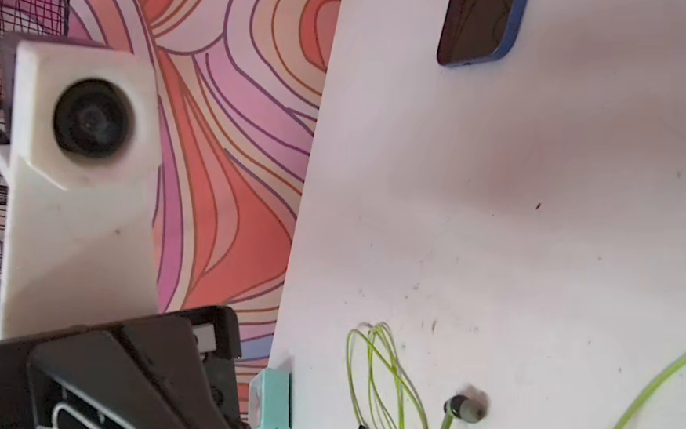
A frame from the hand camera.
Input: If you measured straight from the spot at pixel (267,16) to the spot at pixel (14,181) with a ruler, what would you get?
A) 155 millimetres
B) 238 millimetres
C) 365 millimetres
D) 561 millimetres
Output: D)
Input: What's the range from the camera to the spot at pixel (14,181)?
A) 92 millimetres
B) 65 millimetres
C) 46 millimetres
D) 129 millimetres
Output: D)
Input: depth of the spot at pixel (26,153)
A) 129 millimetres
B) 224 millimetres
Output: A)
Input: If you stretched a string from the spot at pixel (172,116) straight to the spot at pixel (499,425), how long would it be?
A) 218 millimetres
B) 144 millimetres
C) 329 millimetres
D) 496 millimetres
Output: D)
Input: Can you measure the spot at pixel (26,153) to the spot at pixel (85,96)?
Output: 20 millimetres
